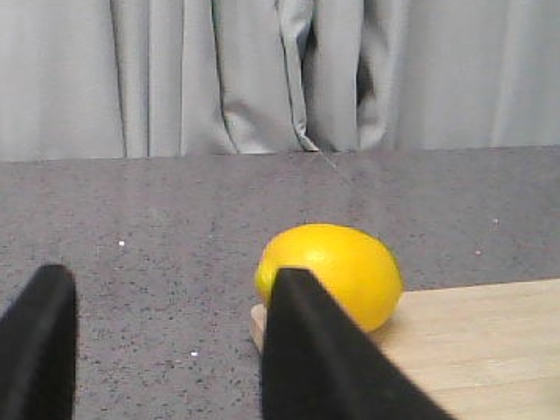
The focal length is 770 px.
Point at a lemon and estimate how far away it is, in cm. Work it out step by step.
Pixel: (353, 264)
Edges: (264, 253), (402, 291)
Span in the image = sqrt((402 - 264)^2 + (291 - 253)^2) = 143 px
Real span ≈ 7.9 cm
Distance from the camera = focal length * real span / span in the image = 770 * 7.9 / 143 = 42.5 cm
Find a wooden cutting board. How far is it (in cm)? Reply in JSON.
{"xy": [516, 358], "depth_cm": 43.0}
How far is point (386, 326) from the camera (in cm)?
45.9
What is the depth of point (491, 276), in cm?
56.4
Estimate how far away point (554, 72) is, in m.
0.845
